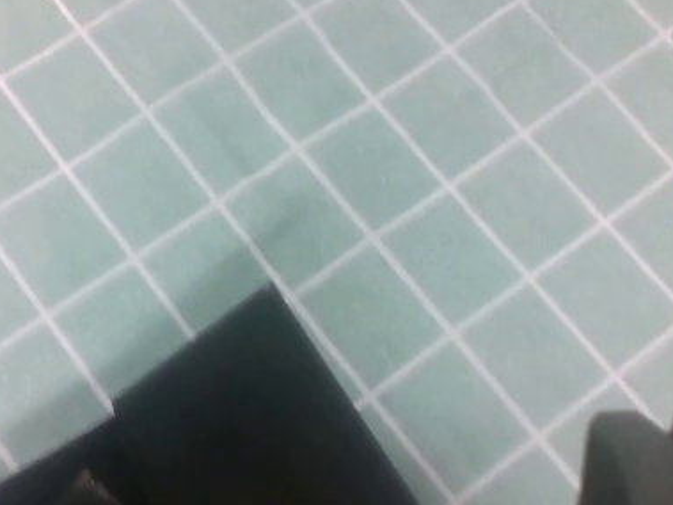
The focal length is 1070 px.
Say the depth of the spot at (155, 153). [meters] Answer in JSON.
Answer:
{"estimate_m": 0.445}
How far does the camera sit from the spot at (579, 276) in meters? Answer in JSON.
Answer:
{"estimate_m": 0.447}
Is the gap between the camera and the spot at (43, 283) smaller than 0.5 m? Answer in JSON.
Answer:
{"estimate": true}
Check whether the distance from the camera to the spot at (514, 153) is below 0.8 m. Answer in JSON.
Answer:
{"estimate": true}
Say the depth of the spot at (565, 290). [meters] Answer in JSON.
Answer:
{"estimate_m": 0.443}
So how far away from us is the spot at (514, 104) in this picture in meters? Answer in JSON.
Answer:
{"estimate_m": 0.479}
